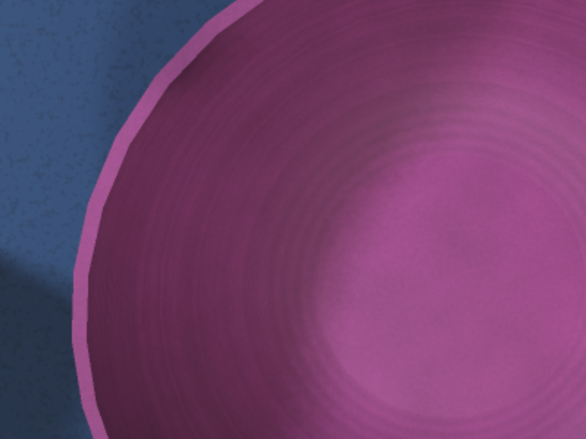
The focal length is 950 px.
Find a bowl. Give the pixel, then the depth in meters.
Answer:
(470, 282), 0.236 meters

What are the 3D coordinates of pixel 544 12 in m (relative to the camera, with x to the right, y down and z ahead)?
(0.054, -0.045, 0.204)

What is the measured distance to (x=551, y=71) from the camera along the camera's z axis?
217mm

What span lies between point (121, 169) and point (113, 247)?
0.019 m

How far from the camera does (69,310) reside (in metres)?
0.246

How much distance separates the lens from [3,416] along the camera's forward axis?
25.2 cm

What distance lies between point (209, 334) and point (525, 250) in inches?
3.17

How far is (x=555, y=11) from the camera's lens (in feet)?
0.666

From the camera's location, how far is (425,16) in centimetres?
20.8

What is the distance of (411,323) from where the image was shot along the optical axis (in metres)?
0.239

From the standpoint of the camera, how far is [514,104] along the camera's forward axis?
0.225 m

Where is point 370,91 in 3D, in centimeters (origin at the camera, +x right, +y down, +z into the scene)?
(1.8, -3.0, 22.3)

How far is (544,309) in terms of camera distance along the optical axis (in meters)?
0.236
